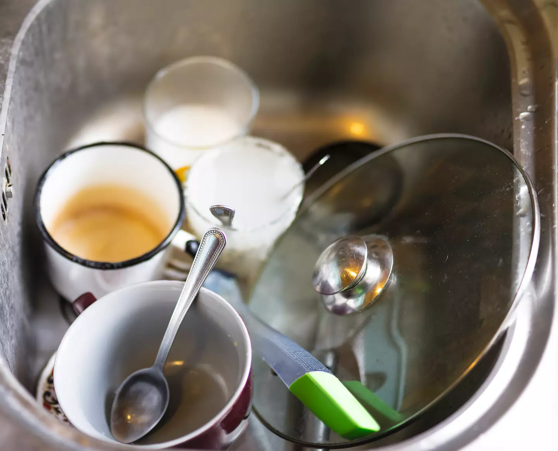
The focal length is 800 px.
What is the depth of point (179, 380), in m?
0.484
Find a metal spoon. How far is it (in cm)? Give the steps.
Pixel: (152, 381)
Edge pixels: (121, 441), (219, 230)
Size in pixels = sqrt((219 - 121)^2 + (441 - 230)^2) = 233 px
Real size ≈ 13.2 cm
Depth = focal length * real size / size in pixels = 800 * 13.2 / 233 = 45.3 cm
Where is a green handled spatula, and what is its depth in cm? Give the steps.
Pixel: (300, 369)
Edge pixels: (208, 277), (365, 434)
Size in pixels = sqrt((365 - 208)^2 + (434 - 277)^2) = 222 px
Real size ≈ 12.2 cm
Depth = focal length * real size / size in pixels = 800 * 12.2 / 222 = 44.0 cm
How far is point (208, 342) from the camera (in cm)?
47.4
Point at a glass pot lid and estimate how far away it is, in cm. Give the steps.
Pixel: (398, 277)
Edge pixels: (271, 427), (507, 152)
Size in pixels = sqrt((507 - 271)^2 + (427 - 152)^2) = 362 px
Real size ≈ 20.8 cm
Depth = focal length * real size / size in pixels = 800 * 20.8 / 362 = 46.0 cm
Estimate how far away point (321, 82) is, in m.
0.665
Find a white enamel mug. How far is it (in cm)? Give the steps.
Pixel: (99, 173)
Edge pixels: (71, 301), (134, 144)
Size in pixels = sqrt((134 - 71)^2 + (301 - 144)^2) = 169 px
Real size ≈ 11.1 cm
Depth = focal length * real size / size in pixels = 800 * 11.1 / 169 = 52.5 cm
